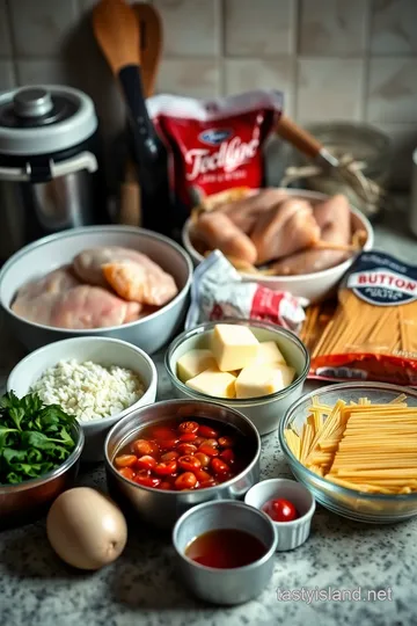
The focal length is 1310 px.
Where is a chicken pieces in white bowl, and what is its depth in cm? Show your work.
Location: (283, 238)
Edge pixels: (183, 228), (371, 247)
Size in the image = √((371 − 183)² + (247 − 228)²) = 189 px
Real size ≈ 19.6 cm
Distance = focal length × real size ÷ size in the image = 1310 × 19.6 ÷ 189 = 135.9 cm
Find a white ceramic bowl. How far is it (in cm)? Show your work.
Location: (300, 282)
Edge pixels: (194, 261), (372, 245)
Size in the image = √((372 − 194)² + (261 − 245)²) = 179 px
Real size ≈ 18.2 cm
Distance = focal length × real size ÷ size in the image = 1310 × 18.2 ÷ 179 = 133.2 cm
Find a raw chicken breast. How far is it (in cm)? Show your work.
Location: (71, 304)
Edge pixels: (16, 297), (139, 313)
Size in the image = √((139 − 16)² + (313 − 297)²) = 124 px
Real size ≈ 12.1 cm
Distance = focal length × real size ÷ size in the image = 1310 × 12.1 ÷ 124 = 127.8 cm
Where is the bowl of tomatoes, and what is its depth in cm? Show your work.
Location: (180, 458)
Edge pixels: (105, 474), (260, 442)
Size in the image = √((260 − 105)² + (474 − 442)²) = 158 px
Real size ≈ 13.5 cm
Distance = focal length × real size ÷ size in the image = 1310 × 13.5 ÷ 158 = 111.9 cm
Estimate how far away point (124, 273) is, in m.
1.279
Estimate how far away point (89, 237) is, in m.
1.394
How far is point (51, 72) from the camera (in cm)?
148.2
